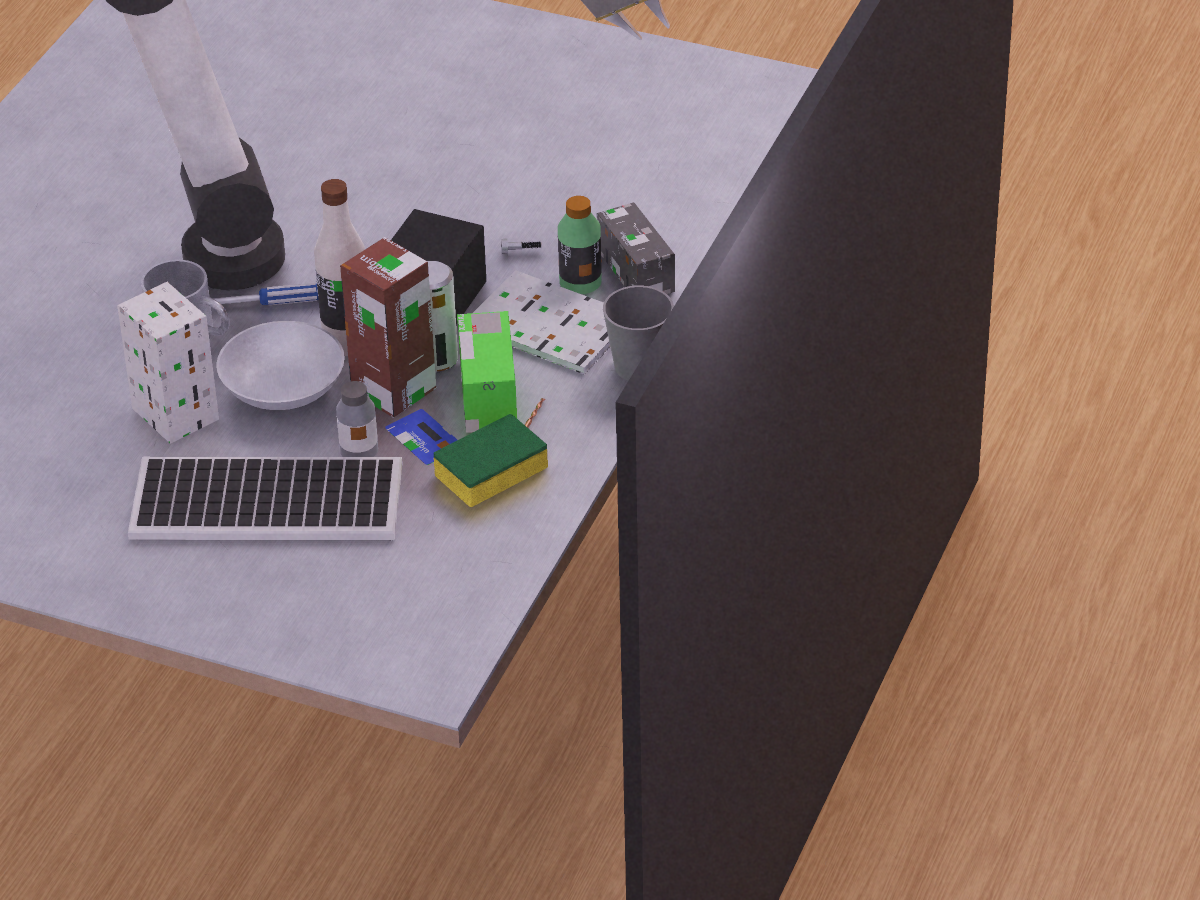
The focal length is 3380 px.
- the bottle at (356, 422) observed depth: 3.87 m
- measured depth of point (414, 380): 3.97 m
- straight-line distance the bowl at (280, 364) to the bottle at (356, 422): 0.21 m
